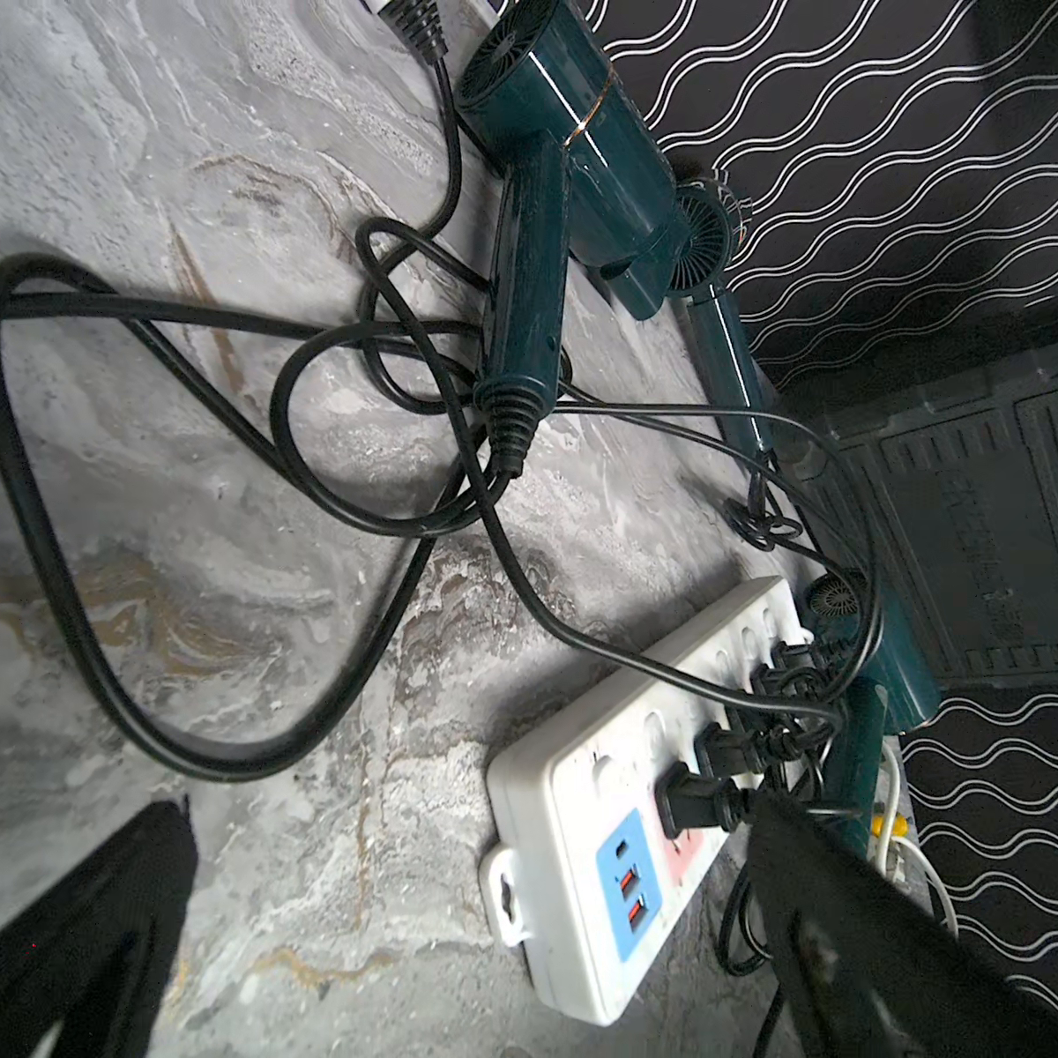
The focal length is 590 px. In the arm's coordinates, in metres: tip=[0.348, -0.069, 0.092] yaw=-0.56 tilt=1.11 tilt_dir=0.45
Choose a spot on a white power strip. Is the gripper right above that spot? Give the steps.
White power strip: pixel (590, 887)
Going straight down, the gripper lands at: (232, 810)
Offset right in the image ≈ 0.112 m
Offset up in the image ≈ -0.026 m
Image right, in the arm's axes = (cos(yaw), sin(yaw)) = (cos(-0.56), sin(-0.56)) = (0.847, -0.531)
Image up, in the arm's axes = (-sin(yaw), cos(yaw)) = (0.531, 0.847)
Move = offset right × image right + offset up × image up = 0.112 × (0.847, -0.531) + (-0.026) × (0.531, 0.847) = (0.081, -0.081) m
Target = tip + move = (0.348, -0.069) + (0.081, -0.081) = (0.429, -0.150) m
Distance to move = √(0.081² + (-0.081)²) = 0.115 m
Lined up (within 0.02 m)? 0.115 ≥ 0.02, so no
